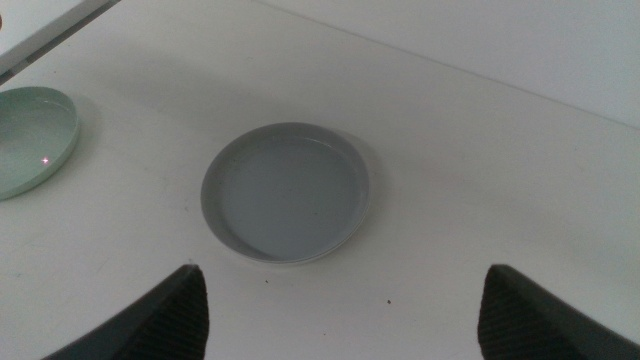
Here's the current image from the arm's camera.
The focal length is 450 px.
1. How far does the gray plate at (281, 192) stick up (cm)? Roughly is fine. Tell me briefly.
It stands 2 centimeters high.
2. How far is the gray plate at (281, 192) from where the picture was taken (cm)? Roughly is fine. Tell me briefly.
Maybe 51 centimeters.
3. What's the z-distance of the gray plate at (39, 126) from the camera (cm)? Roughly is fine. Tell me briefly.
It's 60 centimeters away.
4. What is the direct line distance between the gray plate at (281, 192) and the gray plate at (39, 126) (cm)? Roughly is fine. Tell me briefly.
I'd say 35 centimeters.
